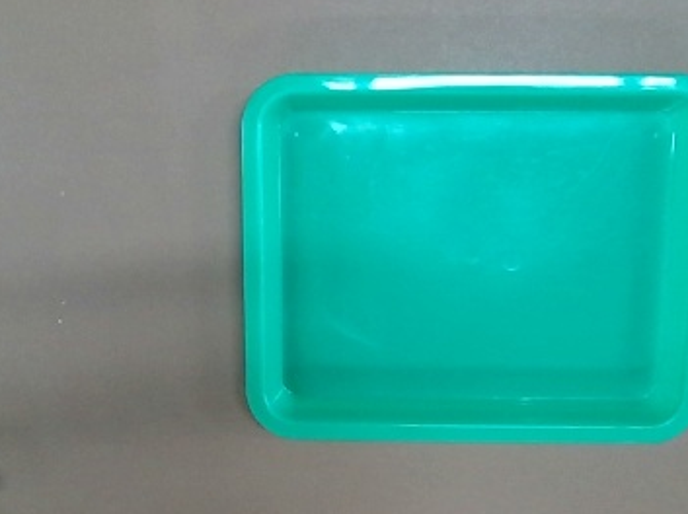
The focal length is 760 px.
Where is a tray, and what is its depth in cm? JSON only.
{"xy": [478, 252], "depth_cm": 55.7}
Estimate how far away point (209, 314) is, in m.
0.573
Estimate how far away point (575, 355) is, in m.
0.567
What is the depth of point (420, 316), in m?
0.567
